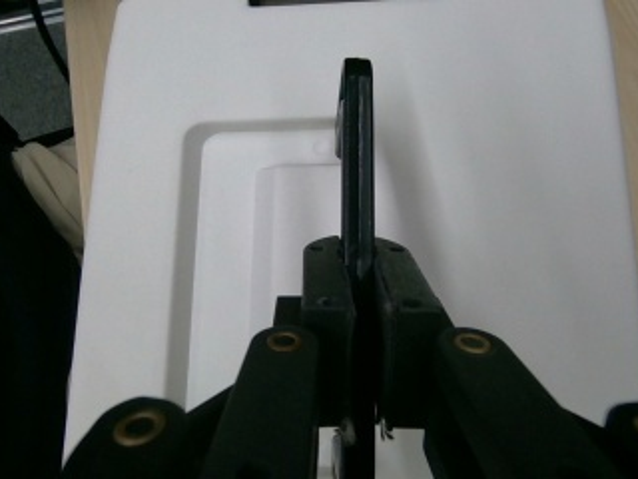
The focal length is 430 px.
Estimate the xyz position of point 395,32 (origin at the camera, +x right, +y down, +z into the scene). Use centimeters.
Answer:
(2.8, -7.4, 15.6)

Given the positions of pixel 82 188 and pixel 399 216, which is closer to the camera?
pixel 399 216

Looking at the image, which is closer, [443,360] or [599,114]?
[443,360]

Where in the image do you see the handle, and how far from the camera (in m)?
(357, 150), 0.095 m

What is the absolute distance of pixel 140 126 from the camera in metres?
0.165

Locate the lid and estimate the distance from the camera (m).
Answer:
(485,200), 0.137 m

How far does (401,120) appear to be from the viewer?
0.151 m

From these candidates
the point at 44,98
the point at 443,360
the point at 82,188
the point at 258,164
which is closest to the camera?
the point at 443,360

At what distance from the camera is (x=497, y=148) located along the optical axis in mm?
140

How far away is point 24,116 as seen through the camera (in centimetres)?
111.9

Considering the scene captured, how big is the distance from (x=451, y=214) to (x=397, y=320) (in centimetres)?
7.3

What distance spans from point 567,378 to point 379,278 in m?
0.063

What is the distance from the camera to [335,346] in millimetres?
77

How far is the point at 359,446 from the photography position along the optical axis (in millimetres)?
81

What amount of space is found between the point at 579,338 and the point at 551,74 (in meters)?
0.084

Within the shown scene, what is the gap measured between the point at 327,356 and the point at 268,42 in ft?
0.432

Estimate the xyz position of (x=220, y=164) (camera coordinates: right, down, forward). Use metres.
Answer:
(-0.038, -0.029, 0.165)

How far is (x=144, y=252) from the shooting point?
0.514 ft

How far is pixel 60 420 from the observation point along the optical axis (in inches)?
15.83
